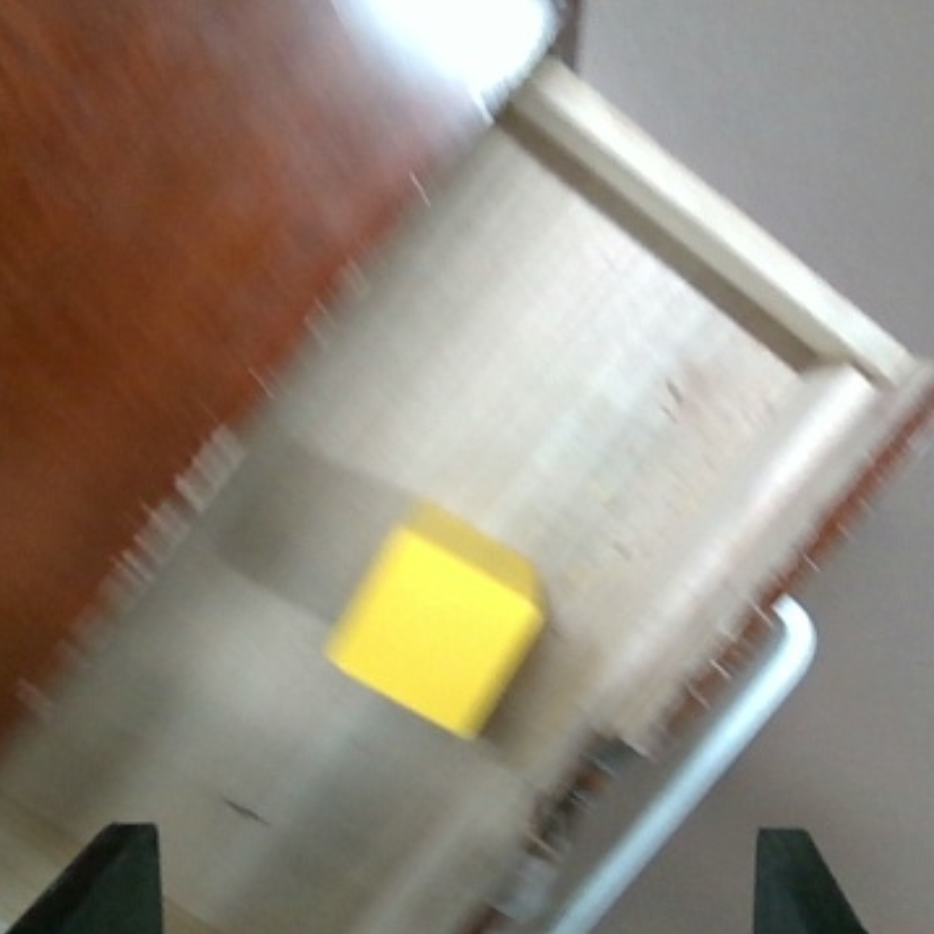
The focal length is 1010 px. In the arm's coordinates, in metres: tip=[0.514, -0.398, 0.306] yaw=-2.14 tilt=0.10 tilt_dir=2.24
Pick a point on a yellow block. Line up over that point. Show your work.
Yellow block: pixel (444, 617)
Going straight down, the gripper lands at: (505, 602)
Gap right in the image ≈ -0.018 m
Gap up in the image ≈ -0.004 m
Image right, in the arm's axes = (cos(yaw), sin(yaw)) = (cos(-2.14), sin(-2.14)) = (-0.539, -0.842)
Image up, in the arm's axes = (-sin(yaw), cos(yaw)) = (0.842, -0.539)
Move = gap right × image right + gap up × image up = -0.018 × (-0.539, -0.842) + (-0.004) × (0.842, -0.539) = (0.006, 0.017) m
Goal = tip + move = (0.514, -0.398) + (0.006, 0.017) = (0.520, -0.381) m
Distance to move = √(0.006² + 0.017²) = 0.018 m
Lined up before the move (within 0.02 m)? 0.018 < 0.02, so yes
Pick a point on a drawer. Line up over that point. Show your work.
Drawer: pixel (583, 361)
Going straight down, the gripper lands at: (505, 602)
Gap right in the image ≈ 0.026 m
Gap up in the image ≈ 0.067 m
Image right, in the arm's axes = (cos(yaw), sin(yaw)) = (cos(-2.14), sin(-2.14)) = (-0.539, -0.842)
Image up, in the arm's axes = (-sin(yaw), cos(yaw)) = (0.842, -0.539)
Move = gap right × image right + gap up × image up = 0.026 × (-0.539, -0.842) + 0.067 × (0.842, -0.539) = (0.042, -0.058) m
Goal = tip + move = (0.514, -0.398) + (0.042, -0.058) = (0.556, -0.456) m
Distance to move = √(0.042² + (-0.058)²) = 0.072 m
Lined up before the move (within 0.02 m)? 0.072 ≥ 0.02, so no
